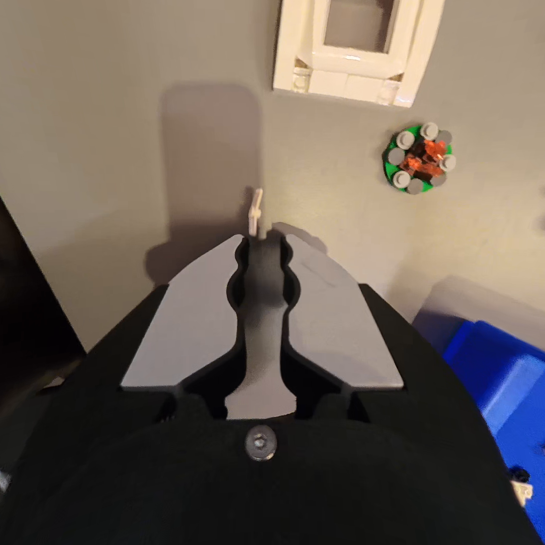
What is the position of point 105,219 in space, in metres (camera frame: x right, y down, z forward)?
(-0.090, -0.029, 0.141)

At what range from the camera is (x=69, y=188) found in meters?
0.14

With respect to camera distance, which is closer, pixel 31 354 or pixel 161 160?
pixel 161 160

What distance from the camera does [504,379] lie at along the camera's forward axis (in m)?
0.12

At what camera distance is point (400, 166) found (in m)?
0.13

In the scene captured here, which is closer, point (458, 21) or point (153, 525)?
point (153, 525)

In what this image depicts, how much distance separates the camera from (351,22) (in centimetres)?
11.6

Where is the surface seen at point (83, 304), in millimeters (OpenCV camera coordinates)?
(-110, 18, 156)

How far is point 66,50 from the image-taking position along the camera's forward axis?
0.382 ft

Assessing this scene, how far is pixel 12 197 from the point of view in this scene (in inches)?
5.35

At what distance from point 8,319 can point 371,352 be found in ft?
0.64

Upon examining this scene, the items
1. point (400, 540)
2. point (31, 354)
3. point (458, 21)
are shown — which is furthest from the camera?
point (31, 354)

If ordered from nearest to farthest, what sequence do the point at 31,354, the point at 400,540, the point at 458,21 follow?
the point at 400,540 → the point at 458,21 → the point at 31,354

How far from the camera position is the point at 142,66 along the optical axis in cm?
11.9

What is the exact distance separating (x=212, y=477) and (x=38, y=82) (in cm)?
17.6

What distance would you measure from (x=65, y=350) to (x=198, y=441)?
0.18 meters

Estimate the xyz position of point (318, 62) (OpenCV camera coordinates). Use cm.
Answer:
(1.9, -9.0, 11.1)

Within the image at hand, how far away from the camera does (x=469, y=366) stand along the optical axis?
5.12 inches

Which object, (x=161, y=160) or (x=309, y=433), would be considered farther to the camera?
(x=161, y=160)

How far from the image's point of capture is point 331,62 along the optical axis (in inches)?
4.35

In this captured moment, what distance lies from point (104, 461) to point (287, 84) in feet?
0.47

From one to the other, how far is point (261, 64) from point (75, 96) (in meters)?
0.09

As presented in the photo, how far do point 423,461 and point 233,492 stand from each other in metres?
0.03
